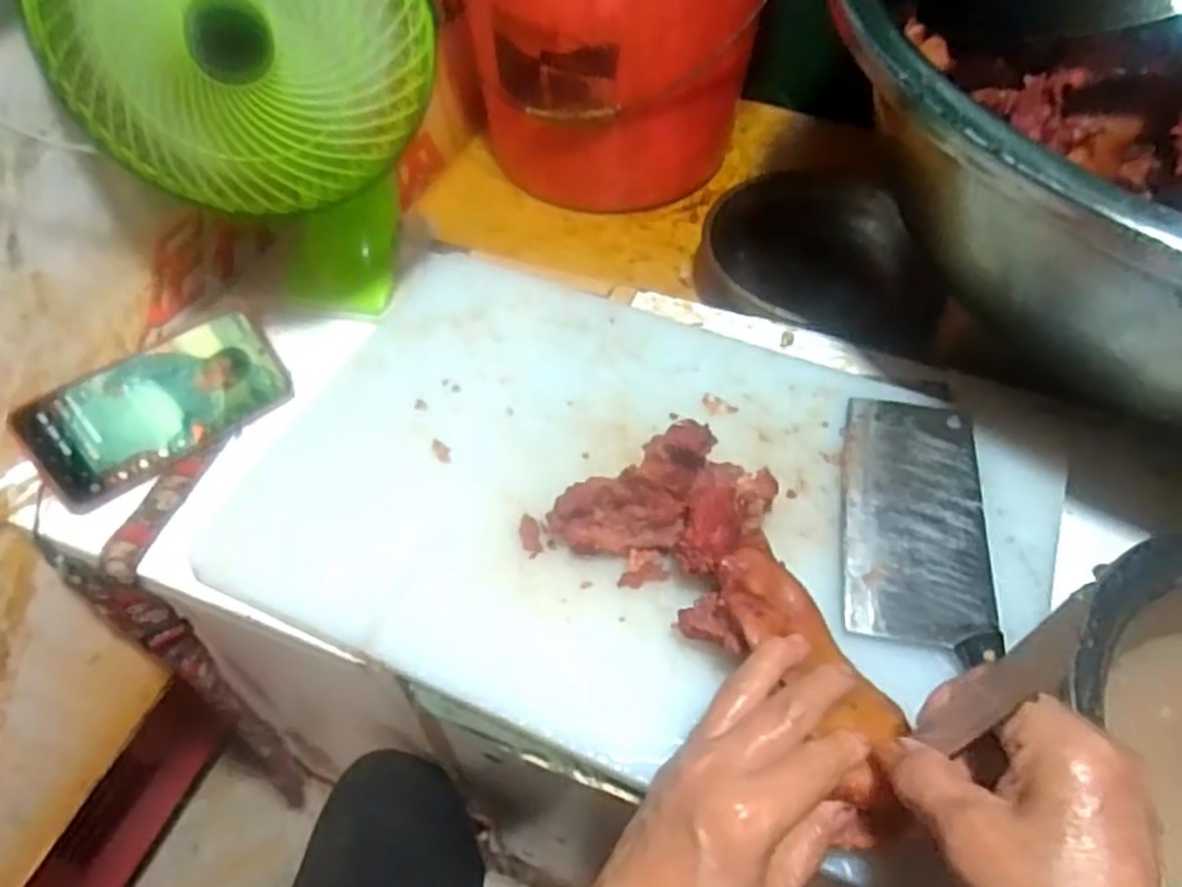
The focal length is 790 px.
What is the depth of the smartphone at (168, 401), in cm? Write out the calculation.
Edges: (36, 469), (270, 344)
Actual size across the view ≈ 18.2 cm
Apparent size = √((270 − 36)² + (469 − 344)²) = 265 px
Depth = focal length × actual size / apparent size = 790 × 18.2 / 265 = 54.3 cm
